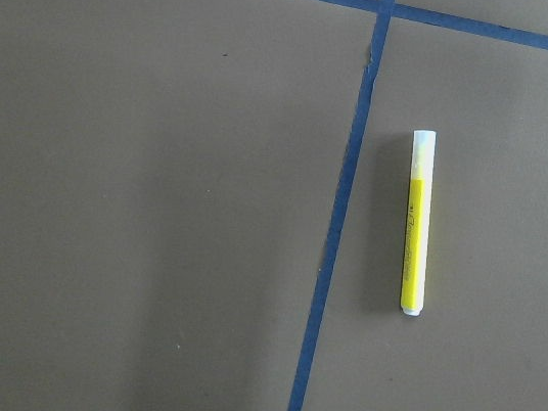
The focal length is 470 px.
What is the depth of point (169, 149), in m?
0.357
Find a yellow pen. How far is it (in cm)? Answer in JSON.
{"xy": [416, 222], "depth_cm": 34.3}
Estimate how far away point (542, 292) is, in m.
0.351
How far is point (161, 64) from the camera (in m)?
0.358
